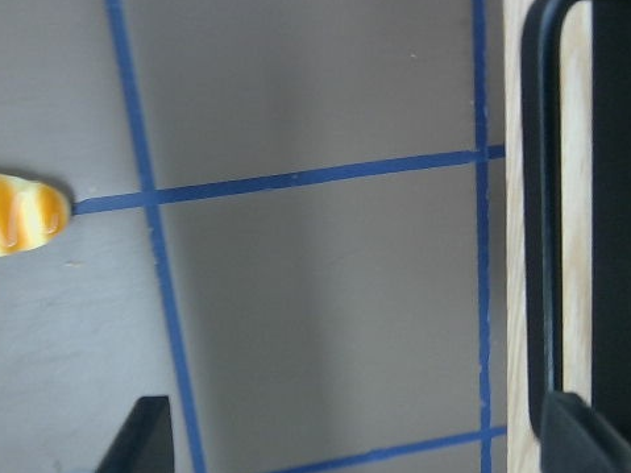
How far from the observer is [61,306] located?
42.2 centimetres

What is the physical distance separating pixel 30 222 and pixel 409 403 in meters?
0.313

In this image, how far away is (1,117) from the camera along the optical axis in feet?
1.264

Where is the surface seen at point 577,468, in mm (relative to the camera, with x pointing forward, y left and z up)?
(123, -53, -47)

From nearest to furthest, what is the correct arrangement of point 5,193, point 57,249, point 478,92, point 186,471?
point 5,193 → point 57,249 → point 478,92 → point 186,471

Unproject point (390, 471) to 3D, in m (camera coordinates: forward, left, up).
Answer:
(0.510, -0.063, -0.196)

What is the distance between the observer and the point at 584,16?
0.701 ft

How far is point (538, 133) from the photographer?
0.613 ft

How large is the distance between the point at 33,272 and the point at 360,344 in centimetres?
24.0

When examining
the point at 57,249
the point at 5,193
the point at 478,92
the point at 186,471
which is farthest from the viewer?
the point at 186,471

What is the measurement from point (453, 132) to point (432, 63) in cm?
5.1

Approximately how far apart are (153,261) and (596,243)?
0.980ft

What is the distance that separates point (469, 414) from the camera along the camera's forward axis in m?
0.511

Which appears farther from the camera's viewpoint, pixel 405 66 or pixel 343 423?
pixel 343 423

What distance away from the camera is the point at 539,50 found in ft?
0.588

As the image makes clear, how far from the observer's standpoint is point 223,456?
0.477 m

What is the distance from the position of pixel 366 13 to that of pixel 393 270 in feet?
0.598

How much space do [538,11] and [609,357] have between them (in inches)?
4.81

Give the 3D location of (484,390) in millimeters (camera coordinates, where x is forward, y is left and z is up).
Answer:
(507, -139, -128)

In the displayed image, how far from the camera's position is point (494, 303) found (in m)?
0.488

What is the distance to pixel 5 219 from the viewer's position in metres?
0.378

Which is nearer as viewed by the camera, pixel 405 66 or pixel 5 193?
pixel 5 193

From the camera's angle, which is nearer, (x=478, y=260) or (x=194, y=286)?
(x=194, y=286)
